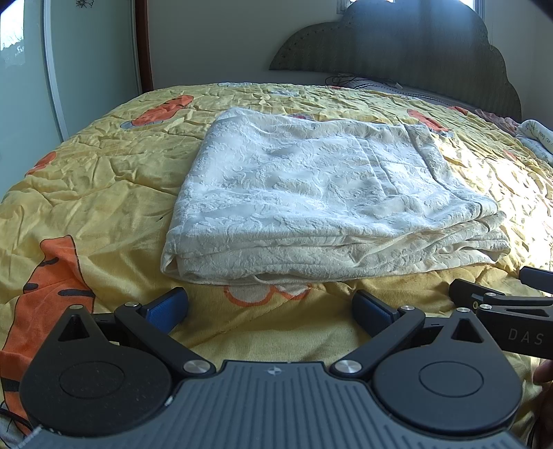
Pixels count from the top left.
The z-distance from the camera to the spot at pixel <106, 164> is 10.7 in.
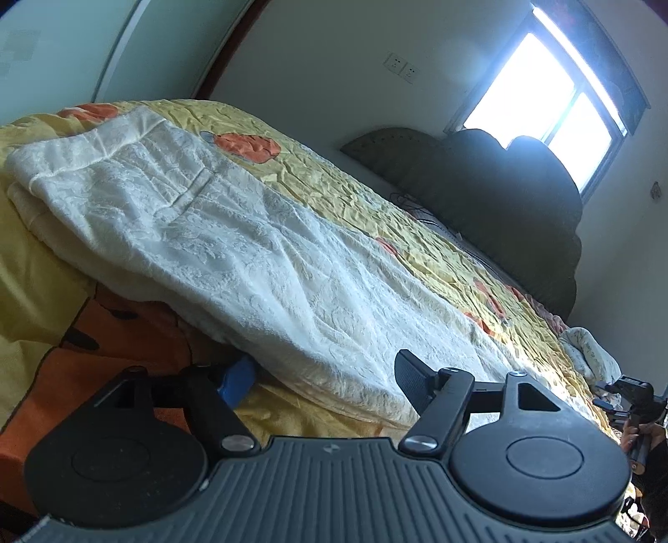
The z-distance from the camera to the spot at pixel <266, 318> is 5.1 in.
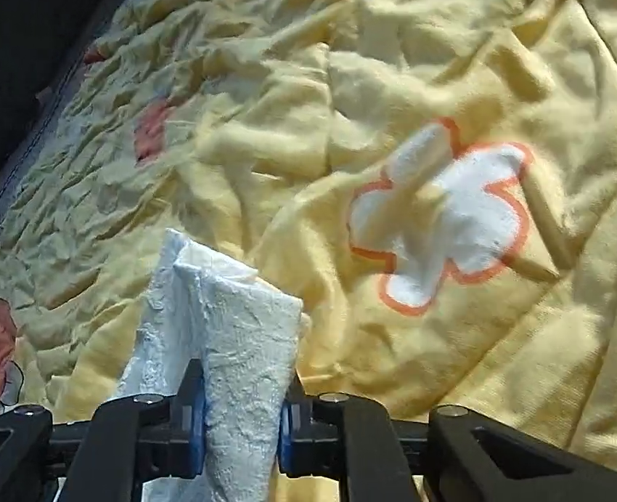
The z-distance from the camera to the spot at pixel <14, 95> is 48.2 in.
